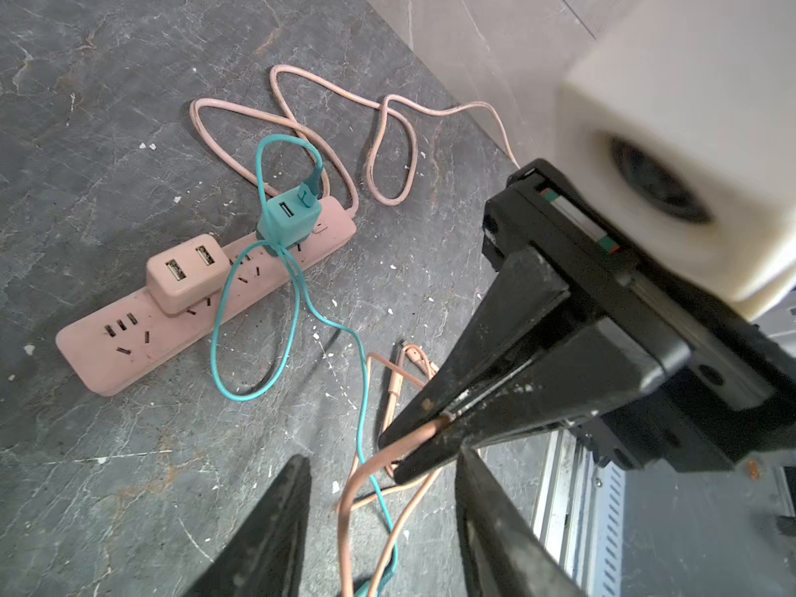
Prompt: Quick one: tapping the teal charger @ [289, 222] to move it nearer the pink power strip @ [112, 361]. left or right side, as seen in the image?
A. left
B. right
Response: B

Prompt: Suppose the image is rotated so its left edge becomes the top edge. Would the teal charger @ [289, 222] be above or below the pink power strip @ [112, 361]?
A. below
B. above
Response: A

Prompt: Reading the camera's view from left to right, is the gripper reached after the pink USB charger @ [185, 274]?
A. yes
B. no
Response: A

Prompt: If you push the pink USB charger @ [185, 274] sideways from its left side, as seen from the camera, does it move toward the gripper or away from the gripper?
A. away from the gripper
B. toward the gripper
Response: B

